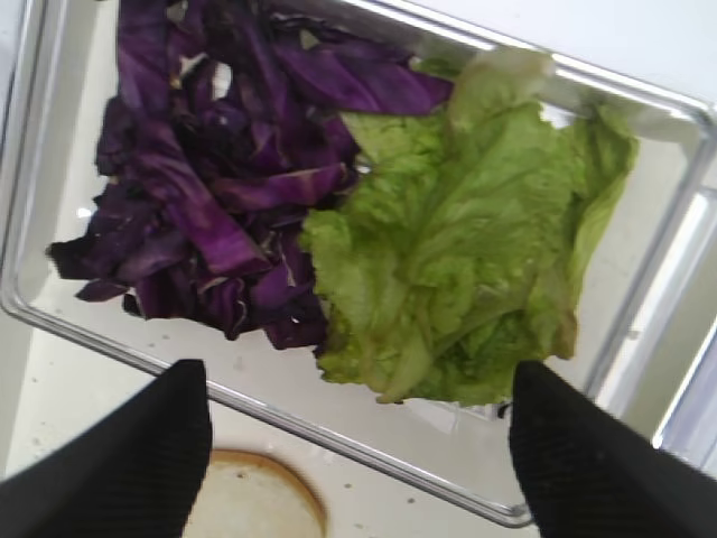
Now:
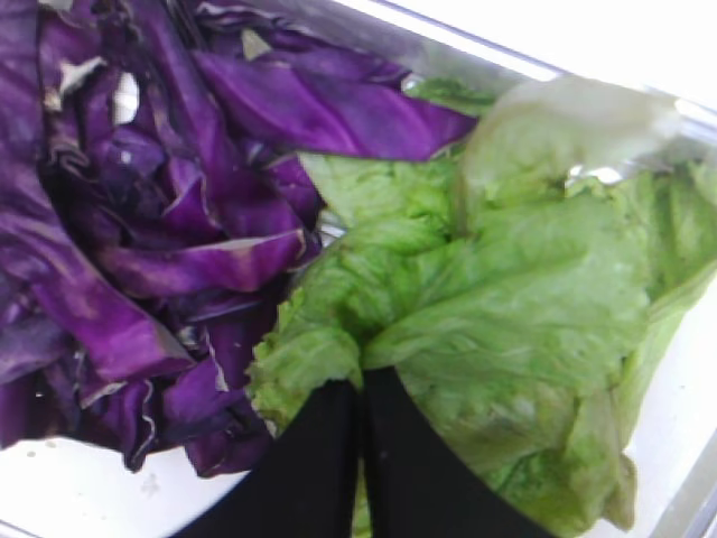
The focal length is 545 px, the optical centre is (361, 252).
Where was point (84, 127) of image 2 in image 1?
[192, 102]
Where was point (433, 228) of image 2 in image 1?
[432, 161]
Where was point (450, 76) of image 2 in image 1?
[441, 56]
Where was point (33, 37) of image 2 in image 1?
[162, 39]
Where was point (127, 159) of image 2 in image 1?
[224, 122]
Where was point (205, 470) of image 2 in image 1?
[279, 342]
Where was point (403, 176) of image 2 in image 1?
[412, 126]
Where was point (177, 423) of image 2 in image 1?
[260, 308]
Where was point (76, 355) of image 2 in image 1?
[191, 260]
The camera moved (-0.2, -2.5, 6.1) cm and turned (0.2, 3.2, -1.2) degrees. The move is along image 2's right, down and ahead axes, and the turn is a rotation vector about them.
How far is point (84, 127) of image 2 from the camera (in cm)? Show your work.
In image 1: (192, 102)
Lens distortion: small
Corrected for the turn = (192, 102) rotated by (-0.2, -3.2, 1.2) degrees = (161, 97)
Parallax in x = 161 - 84 = 77 px
Pixels from centre = 161 - 361 = -200 px
Depth = (focal length * move right - pixels from centre * move ahead) / parallax = (545 * (-0.2) - (-200) * 6.1) / 77 = (-109 - (-1220)) / 77 = 1111 / 77 = 14.4 cm
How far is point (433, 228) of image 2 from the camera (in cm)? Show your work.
In image 1: (432, 161)
Lens distortion: small
Corrected for the turn = (432, 161) rotated by (-0.2, -3.2, 1.2) degrees = (403, 165)
Parallax in y = 165 - 228 = -63 px
Pixels from centre = 165 - 252 = -87 px
Depth = (focal length * move down - pixels from centre * move ahead) / parallax = (545 * (-2.5) - (-87) * 6.1) / (-63) = (-1362.5 - (-530.7)) / (-63) = -831.8 / (-63) = 13.2 cm
